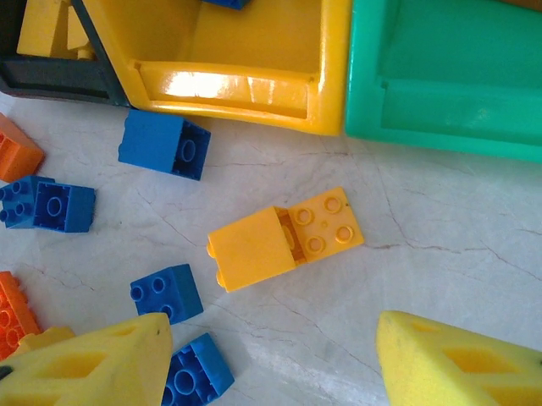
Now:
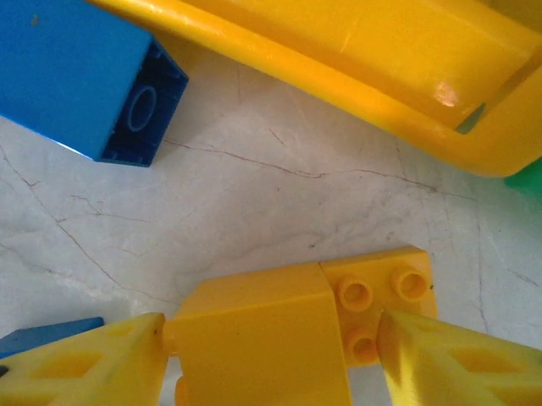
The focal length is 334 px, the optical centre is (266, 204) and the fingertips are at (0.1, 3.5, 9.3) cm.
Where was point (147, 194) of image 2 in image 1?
[201, 195]
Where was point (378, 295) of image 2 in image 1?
[317, 214]
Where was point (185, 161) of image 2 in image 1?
[216, 173]
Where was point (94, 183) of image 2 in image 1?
[176, 195]
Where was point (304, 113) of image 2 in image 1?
[268, 134]
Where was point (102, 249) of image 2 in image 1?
[184, 227]
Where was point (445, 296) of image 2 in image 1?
[368, 213]
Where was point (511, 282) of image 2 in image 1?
[408, 197]
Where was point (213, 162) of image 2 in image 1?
[229, 170]
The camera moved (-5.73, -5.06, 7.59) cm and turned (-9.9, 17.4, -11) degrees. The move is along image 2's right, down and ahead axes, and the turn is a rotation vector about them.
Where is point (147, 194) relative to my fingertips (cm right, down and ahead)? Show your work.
Same point in image 1: (201, 195)
Lens distortion: small
Corrected for the turn = (201, 195) rotated by (9.9, -17.4, 11) degrees = (92, 107)
Shift in y = 107 - 194 = -87 px
Pixels from centre = 107 - 204 = -97 px
Depth = (focal length · move down - pixels from centre · move ahead) / shift = (334 · (-5.06) - (-97) · 7.59) / (-87) = (-1690.04 - (-736.23)) / (-87) = -953.81 / (-87) = 11.0 cm
Right of the camera = (x - centre x) · depth / focal length = (147 - 266) · 11.0 / 334 = -3.9 cm
Down from the camera = (y - centre y) · depth / focal length = (194 - 204) · 11.0 / 334 = -0.3 cm
From the fingertips = (right, down, depth) - fingertips = (-3.9, -0.3, 11.0) - (0.1, 3.5, 9.3) = (-4.0, -3.8, 1.7) cm
Between the fingers? no
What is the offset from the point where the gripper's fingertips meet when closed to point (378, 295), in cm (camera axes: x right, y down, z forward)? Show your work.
Same point in image 1: (317, 214)
Lens distortion: small
Corrected for the turn = (317, 214) rotated by (9.9, -17.4, 11) degrees = (218, 156)
Shift in x = 218 - 378 = -160 px
Pixels from centre = 218 - 266 = -48 px
Depth = (focal length · move right - pixels from centre · move ahead) / shift = (334 · (-5.73) - (-48) · 7.59) / (-160) = (-1913.82 - (-364.32)) / (-160) = -1549.5 / (-160) = 9.7 cm
Right of the camera = (x - centre x) · depth / focal length = (378 - 266) · 9.7 / 334 = 3.3 cm
Down from the camera = (y - centre y) · depth / focal length = (295 - 204) · 9.7 / 334 = 2.6 cm
From the fingertips = (right, down, depth) - fingertips = (3.3, 2.6, 9.7) - (0.1, 3.5, 9.3) = (3.2, -0.9, 0.4) cm
Between the fingers? maybe
